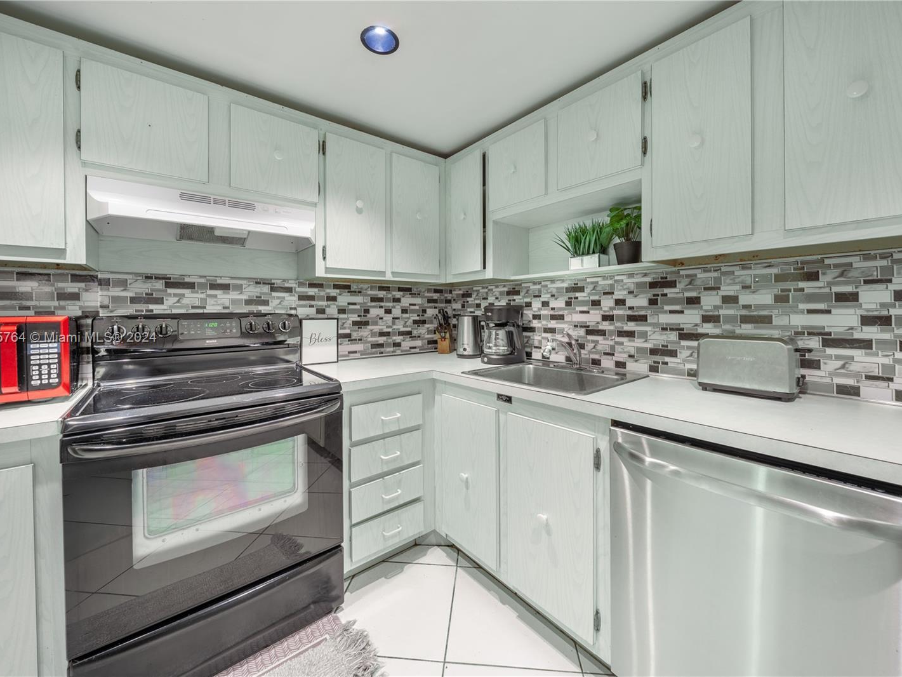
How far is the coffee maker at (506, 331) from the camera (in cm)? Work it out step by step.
Edge pixels: (503, 304), (503, 364)
True span ≈ 35.0 cm
Span in the image = 364 - 304 = 60 px
Focal length ≈ 370 px
Distance = focal length × true span / span in the image = 370 × 35.0 / 60 = 215.8 cm
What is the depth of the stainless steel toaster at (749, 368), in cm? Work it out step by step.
Edge pixels: (696, 365), (800, 370)
True span ≈ 36.3 cm
Span in the image = √((800 - 696)² + (370 - 365)²) = 104 px
Distance = focal length × true span / span in the image = 370 × 36.3 / 104 = 129.1 cm
